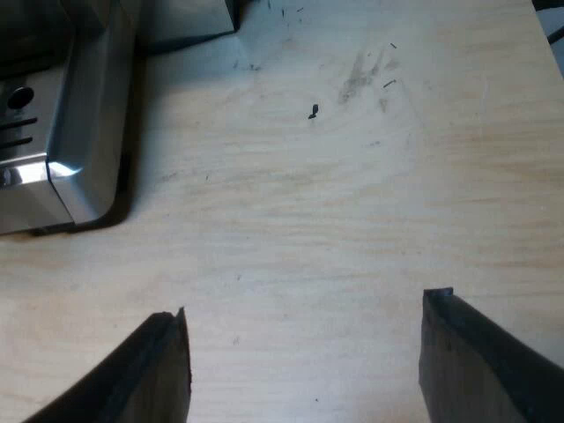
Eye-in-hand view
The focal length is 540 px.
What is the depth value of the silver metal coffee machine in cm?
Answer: 36.5
